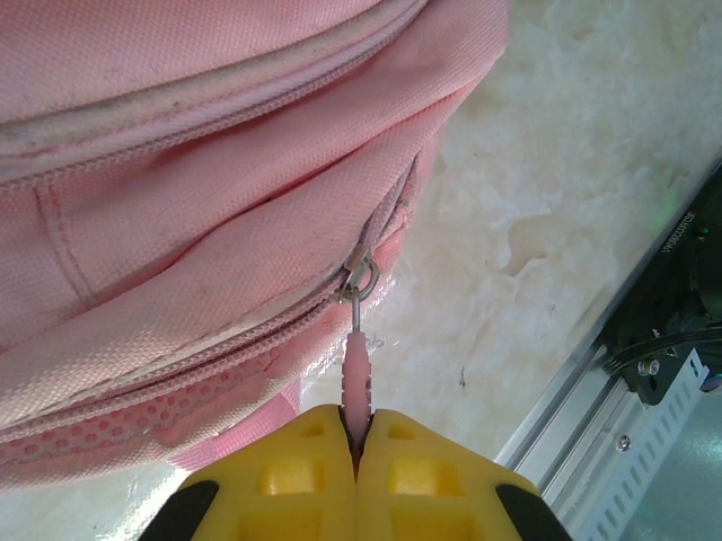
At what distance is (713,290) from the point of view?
278 mm

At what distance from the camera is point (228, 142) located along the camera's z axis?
121 millimetres

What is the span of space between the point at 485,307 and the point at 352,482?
17.5 cm

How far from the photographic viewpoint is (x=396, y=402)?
203mm

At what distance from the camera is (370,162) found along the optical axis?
12.6cm

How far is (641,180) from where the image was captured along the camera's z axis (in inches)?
11.14

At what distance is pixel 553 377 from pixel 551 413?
21mm

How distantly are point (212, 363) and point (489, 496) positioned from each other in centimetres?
8.6

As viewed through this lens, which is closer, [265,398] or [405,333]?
[265,398]

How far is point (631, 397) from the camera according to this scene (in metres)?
0.29

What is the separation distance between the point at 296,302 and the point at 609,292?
0.23 meters

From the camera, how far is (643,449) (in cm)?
29.5

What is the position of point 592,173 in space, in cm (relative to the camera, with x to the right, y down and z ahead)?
(14.1, -6.0, 26.0)

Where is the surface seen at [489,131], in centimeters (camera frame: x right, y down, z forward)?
(6.8, -7.2, 22.2)

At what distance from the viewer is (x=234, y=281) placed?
116 millimetres

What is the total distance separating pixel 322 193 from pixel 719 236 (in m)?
0.29

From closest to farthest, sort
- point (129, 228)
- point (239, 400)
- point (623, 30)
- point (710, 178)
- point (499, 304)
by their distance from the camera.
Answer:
1. point (129, 228)
2. point (239, 400)
3. point (499, 304)
4. point (623, 30)
5. point (710, 178)

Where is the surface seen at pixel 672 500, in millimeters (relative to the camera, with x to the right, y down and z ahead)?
(230, 163, 316)

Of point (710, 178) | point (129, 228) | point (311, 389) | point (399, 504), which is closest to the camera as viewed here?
point (399, 504)

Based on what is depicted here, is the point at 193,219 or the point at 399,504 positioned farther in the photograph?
the point at 193,219

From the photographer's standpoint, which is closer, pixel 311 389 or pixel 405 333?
pixel 311 389

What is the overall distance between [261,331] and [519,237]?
0.16m

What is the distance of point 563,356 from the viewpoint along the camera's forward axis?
0.26 m
